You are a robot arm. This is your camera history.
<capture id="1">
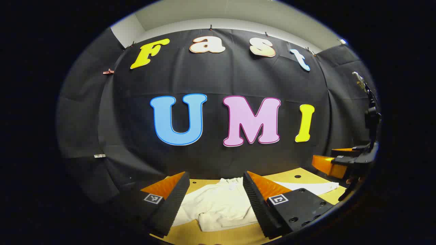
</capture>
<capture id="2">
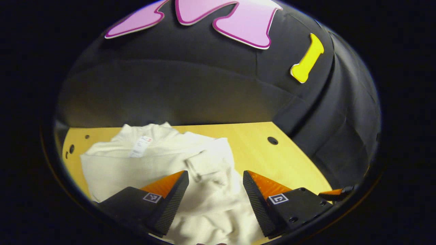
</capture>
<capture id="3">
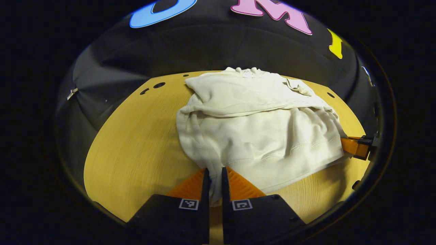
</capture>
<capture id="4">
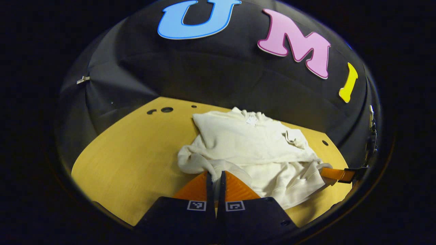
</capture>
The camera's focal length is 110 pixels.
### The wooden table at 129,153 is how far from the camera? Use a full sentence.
From where the picture was taken, the wooden table at 129,153 is about 20.5 centimetres away.

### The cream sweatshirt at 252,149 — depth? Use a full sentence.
In camera coordinates, the cream sweatshirt at 252,149 has a depth of 25.9 centimetres.

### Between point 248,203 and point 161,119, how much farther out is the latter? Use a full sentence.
Taking point 248,203 as the reference, point 161,119 is farther away by 30.5 centimetres.

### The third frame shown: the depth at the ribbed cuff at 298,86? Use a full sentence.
From the lens, the ribbed cuff at 298,86 is about 24.2 centimetres away.

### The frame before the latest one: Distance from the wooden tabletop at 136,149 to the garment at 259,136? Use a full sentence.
distance from the garment at 259,136 to the wooden tabletop at 136,149 is roughly 24.1 centimetres

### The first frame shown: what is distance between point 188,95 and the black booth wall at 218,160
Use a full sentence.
The straight-line distance between point 188,95 and the black booth wall at 218,160 is 46.1 centimetres.

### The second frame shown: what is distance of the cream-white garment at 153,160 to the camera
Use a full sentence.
In camera coordinates, the cream-white garment at 153,160 has a depth of 21.5 centimetres.

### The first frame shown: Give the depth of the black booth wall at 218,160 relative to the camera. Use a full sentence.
The range from the camera to the black booth wall at 218,160 is 63.6 centimetres.

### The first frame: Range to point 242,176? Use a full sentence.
The depth of point 242,176 is 68.4 centimetres.

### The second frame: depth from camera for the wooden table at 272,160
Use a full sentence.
In camera coordinates, the wooden table at 272,160 has a depth of 30.2 centimetres.

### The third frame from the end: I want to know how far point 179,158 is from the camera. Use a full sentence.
Point 179,158 appears at a camera distance of 23.3 centimetres.

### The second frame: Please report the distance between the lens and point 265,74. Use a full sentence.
The distance between the lens and point 265,74 is 23.6 centimetres.

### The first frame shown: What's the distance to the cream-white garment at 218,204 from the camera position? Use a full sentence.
Seen from the camera, the cream-white garment at 218,204 lies at a depth of 40.4 centimetres.

